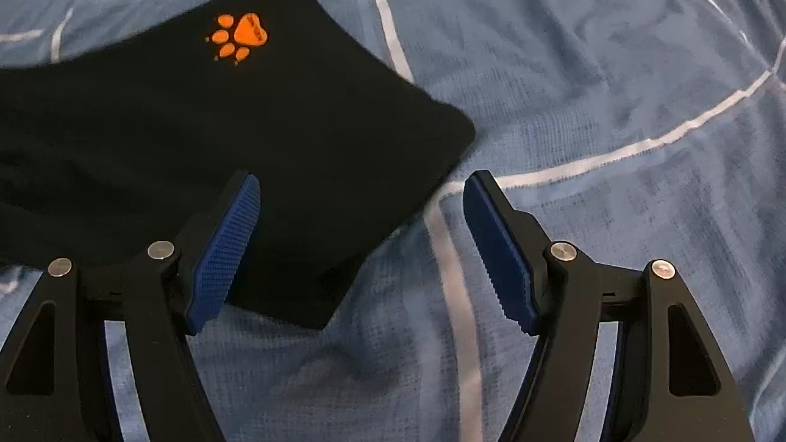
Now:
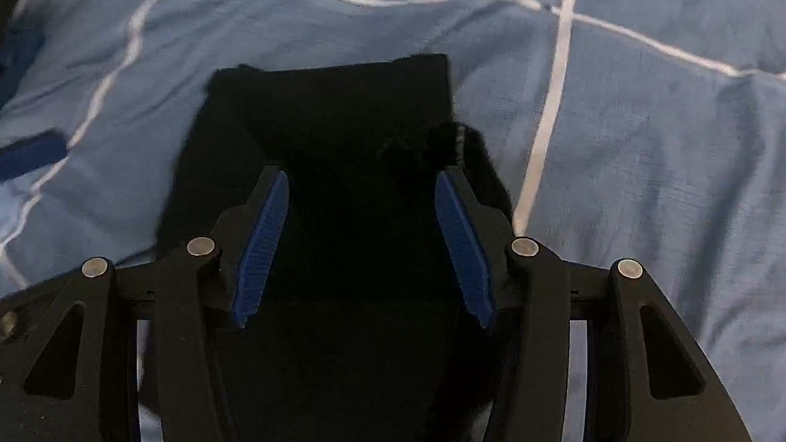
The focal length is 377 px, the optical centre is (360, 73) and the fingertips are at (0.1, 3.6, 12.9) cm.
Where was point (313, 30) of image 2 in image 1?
out of view
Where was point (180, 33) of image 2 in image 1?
[94, 39]
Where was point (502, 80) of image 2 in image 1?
out of view
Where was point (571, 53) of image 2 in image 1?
out of view
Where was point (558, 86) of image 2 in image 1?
out of view
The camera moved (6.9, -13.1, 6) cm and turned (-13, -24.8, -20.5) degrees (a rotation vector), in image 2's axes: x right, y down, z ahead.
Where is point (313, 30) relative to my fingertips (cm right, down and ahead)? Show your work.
Match in image 1: out of view, so can't triangulate
Estimated depth ~ 24.6 cm
Right of the camera = (x - centre x) * depth / focal length = (313 - 360) * 24.6 / 377 = -3.1 cm
Down from the camera = (y - centre y) * depth / focal length = (30 - 73) * 24.6 / 377 = -2.8 cm
Offset = (right, down, depth) - fingertips = (-3.1, -2.8, 24.6) - (0.1, 3.6, 12.9) = (-3.2, -6.4, 11.7) cm
Between the fingers? no
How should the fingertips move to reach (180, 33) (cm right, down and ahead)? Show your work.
Match in image 1: (94, 39)
Lens distortion: too large to triangulate
Estimated depth ~ 26.3 cm
Right of the camera ~ -13.7 cm
Down from the camera ~ -3.1 cm
Offset = (right, down, depth) - fingertips = (-13.7, -3.1, 26.3) - (0.1, 3.6, 12.9) = (-13.8, -6.7, 13.4) cm
Between the fingers? no
